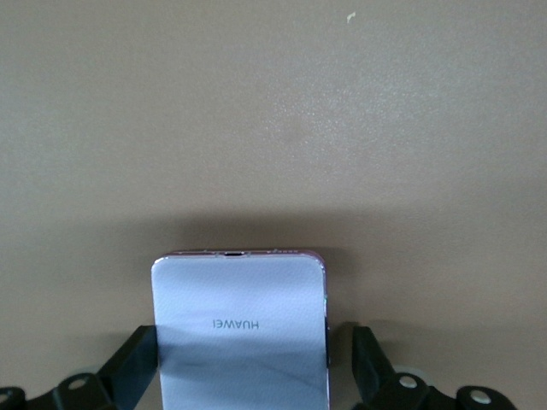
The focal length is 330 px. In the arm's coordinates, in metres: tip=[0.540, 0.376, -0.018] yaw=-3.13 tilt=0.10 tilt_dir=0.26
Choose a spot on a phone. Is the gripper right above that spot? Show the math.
Phone: at (240, 315)
Going straight down, the gripper lands at: (255, 333)
Gap right in the picture ≈ 0.000 m
Gap up in the picture ≈ 0.023 m
Picture right, in the arm's axes = (cos(yaw), sin(yaw)) = (cos(-3.13), sin(-3.13)) = (-1.000, -0.012)
Picture up, in the arm's axes = (-sin(yaw), cos(yaw)) = (0.012, -1.000)
Move = gap right × picture right + gap up × picture up = 0.000 × (-1.000, -0.012) + 0.023 × (0.012, -1.000) = (0.000, -0.023) m
New position = tip + move = (0.540, 0.376) + (0.000, -0.023) = (0.540, 0.353) m
Distance to move = √(0.000² + (-0.023)²) = 0.023 m
Lined up (within 0.02 m)? 0.023 ≥ 0.02, so no
